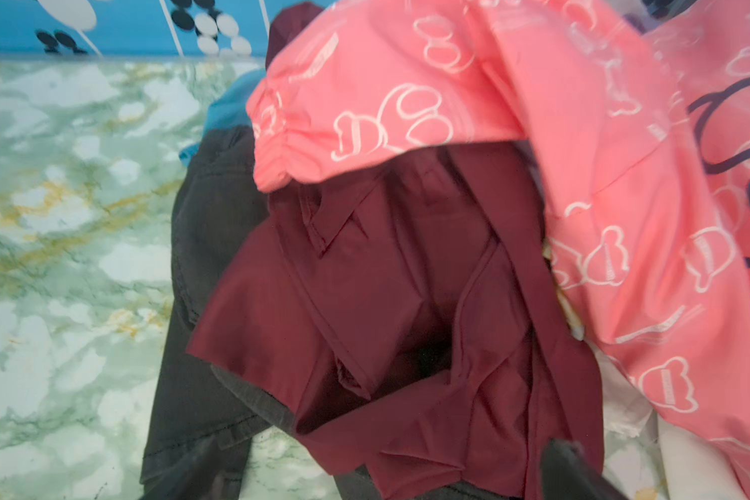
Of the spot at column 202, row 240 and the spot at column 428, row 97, the spot at column 428, row 97 is higher.
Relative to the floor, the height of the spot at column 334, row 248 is one hundred nineteen millimetres.
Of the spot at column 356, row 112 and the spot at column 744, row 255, the spot at column 356, row 112 is higher.
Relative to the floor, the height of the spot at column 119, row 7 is twenty-three millimetres.
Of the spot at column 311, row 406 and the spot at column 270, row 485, the spot at column 311, row 406 is higher.
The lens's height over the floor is three hundred six millimetres.
